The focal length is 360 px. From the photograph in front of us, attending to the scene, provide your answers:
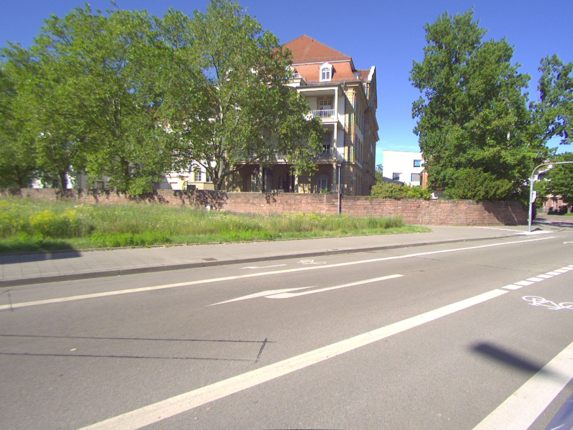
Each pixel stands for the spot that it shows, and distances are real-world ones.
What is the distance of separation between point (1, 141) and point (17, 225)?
3488 cm

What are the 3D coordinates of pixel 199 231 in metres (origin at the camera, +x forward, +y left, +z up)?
(14.43, 3.45, -0.63)

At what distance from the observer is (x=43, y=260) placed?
884 cm

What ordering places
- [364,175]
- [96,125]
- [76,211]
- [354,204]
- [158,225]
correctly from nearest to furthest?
[158,225]
[76,211]
[354,204]
[96,125]
[364,175]

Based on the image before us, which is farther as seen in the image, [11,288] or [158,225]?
[158,225]

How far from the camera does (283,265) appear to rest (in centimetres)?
960

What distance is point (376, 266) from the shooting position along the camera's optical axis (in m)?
9.53

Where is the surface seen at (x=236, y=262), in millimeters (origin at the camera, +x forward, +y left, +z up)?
(10025, 1379, -1277)

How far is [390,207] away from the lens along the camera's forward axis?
29.7 meters

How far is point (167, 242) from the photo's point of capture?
11933 mm

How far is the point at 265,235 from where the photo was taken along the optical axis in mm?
14371

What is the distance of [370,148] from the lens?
2210 inches

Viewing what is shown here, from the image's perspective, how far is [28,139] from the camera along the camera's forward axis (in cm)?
3517

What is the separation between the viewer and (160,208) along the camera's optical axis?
69.9ft

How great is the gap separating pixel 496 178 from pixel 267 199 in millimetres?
20432

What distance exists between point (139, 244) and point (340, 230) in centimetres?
947

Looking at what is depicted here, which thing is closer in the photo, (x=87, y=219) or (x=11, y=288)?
(x=11, y=288)

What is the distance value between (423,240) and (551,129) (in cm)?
2459

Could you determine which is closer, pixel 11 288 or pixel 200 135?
pixel 11 288

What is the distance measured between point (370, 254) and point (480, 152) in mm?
24611

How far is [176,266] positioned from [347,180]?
114ft

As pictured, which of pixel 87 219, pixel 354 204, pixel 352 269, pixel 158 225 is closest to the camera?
pixel 352 269

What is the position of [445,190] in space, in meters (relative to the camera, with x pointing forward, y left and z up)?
(53.87, -24.71, 3.67)
